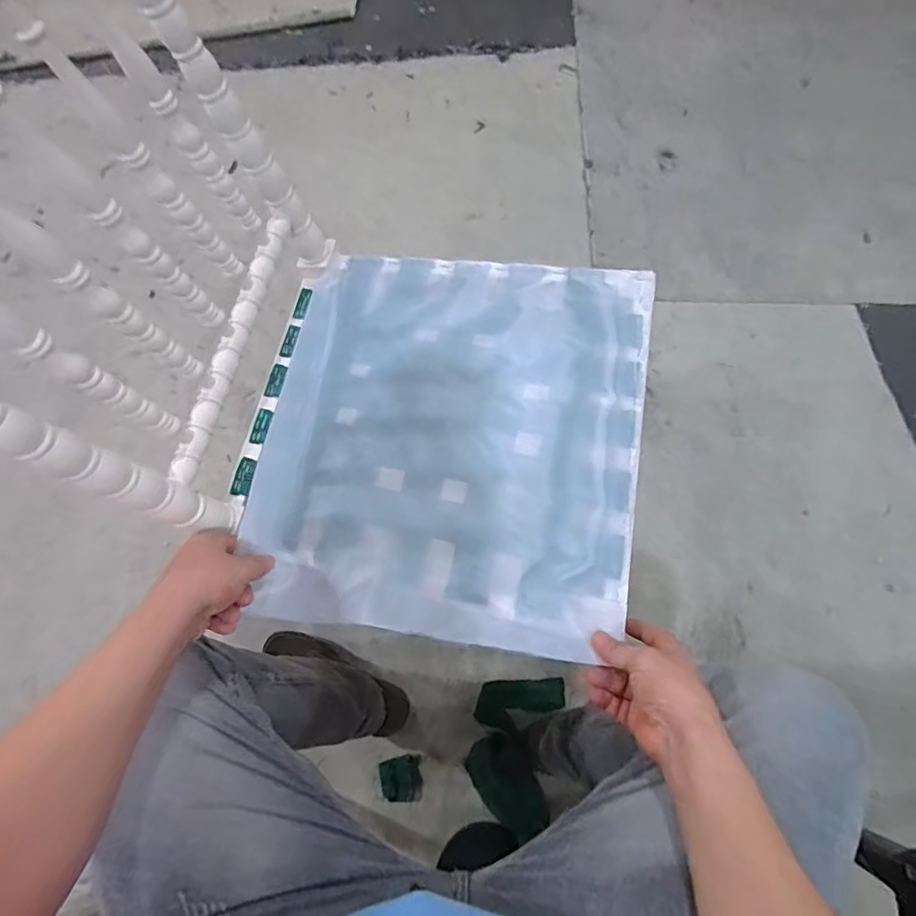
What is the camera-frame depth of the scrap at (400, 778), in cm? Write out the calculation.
Edges: (404, 754), (403, 803)
Physical size across the line of sight: about 7.9 cm
Size in the image = sqrt((404 - 403)^2 + (803 - 754)^2) = 49 px
Focal length: about 550 px
Depth = focal length * physical size / size in the image = 550 * 7.9 / 49 = 88.7 cm
